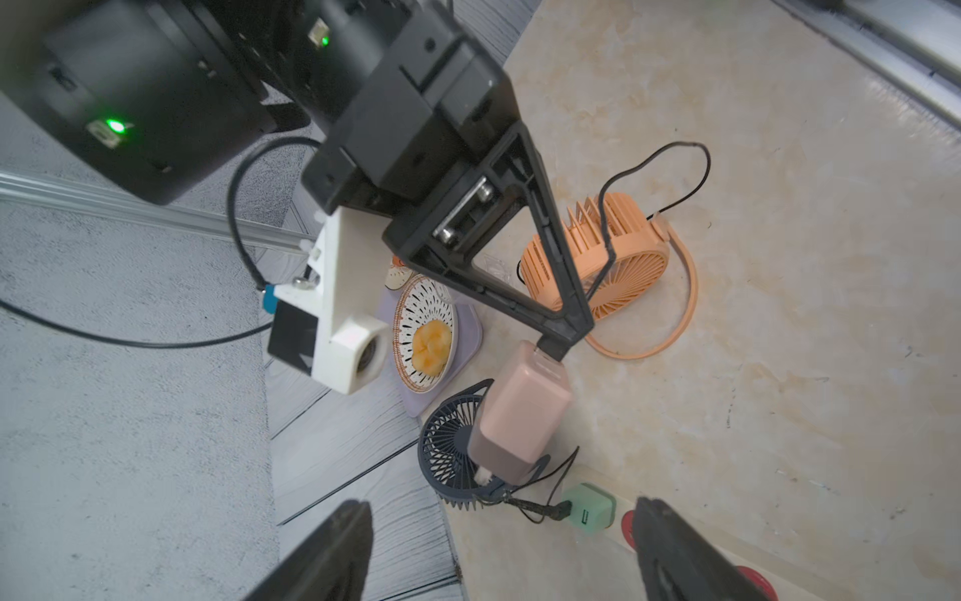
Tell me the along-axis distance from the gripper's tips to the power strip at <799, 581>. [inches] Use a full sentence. The fingertips would draw even with the power strip at <799, 581> after a forward move of 3.4 in.
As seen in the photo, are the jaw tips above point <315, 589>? Yes.
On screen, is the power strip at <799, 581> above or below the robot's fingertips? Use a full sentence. In the photo, the power strip at <799, 581> is below the robot's fingertips.
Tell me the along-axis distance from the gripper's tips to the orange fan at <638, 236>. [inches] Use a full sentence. The fingertips would draw even with the orange fan at <638, 236> after a forward move of 8.4 in.
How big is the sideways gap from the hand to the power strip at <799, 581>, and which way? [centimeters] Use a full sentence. Laterally, the power strip at <799, 581> lies away from the gripper tips by 24.2 cm right.
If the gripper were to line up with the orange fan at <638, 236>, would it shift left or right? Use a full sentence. The orange fan at <638, 236> lies to the gripper's right.
